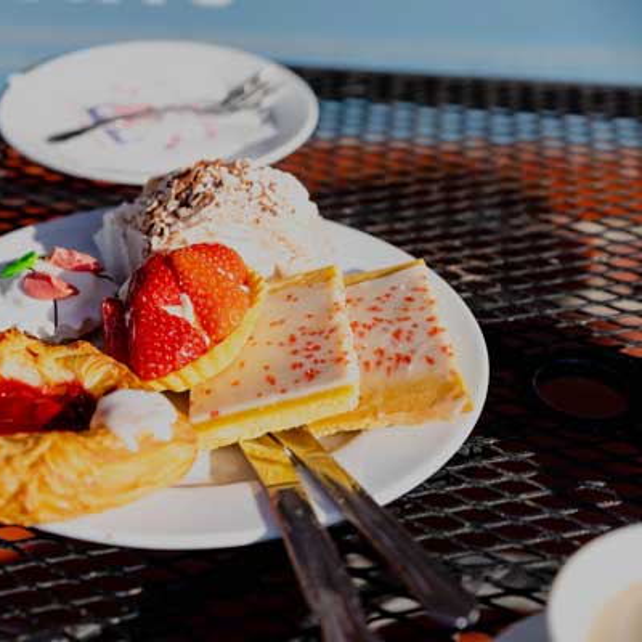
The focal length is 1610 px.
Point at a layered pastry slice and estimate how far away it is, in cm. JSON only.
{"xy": [284, 365], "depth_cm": 65.3}
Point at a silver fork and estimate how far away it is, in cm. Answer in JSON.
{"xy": [222, 106], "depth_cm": 92.0}
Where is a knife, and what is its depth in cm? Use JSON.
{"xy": [382, 532], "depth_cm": 57.3}
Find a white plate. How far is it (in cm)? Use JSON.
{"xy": [239, 495], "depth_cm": 60.1}
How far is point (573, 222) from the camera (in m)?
0.82
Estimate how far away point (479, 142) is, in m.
0.90
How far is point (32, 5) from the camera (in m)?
1.23
